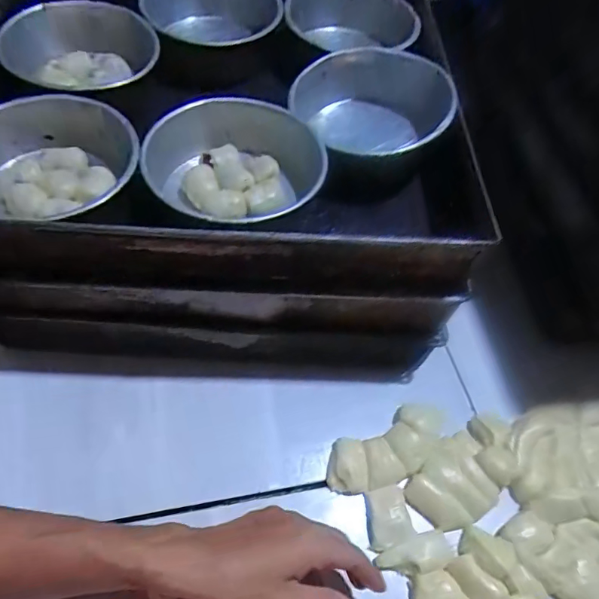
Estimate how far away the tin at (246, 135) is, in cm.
41.9
